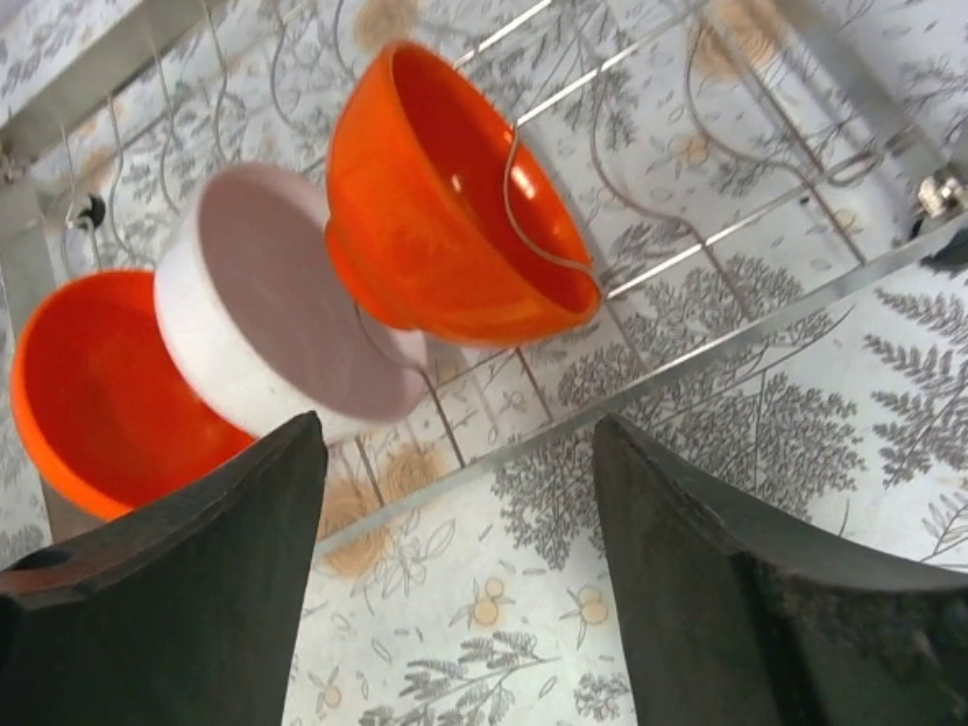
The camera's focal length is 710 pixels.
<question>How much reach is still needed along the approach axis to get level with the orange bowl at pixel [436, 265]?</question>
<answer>6.7 centimetres</answer>
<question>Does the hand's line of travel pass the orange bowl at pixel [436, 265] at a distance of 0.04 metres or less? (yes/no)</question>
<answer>yes</answer>
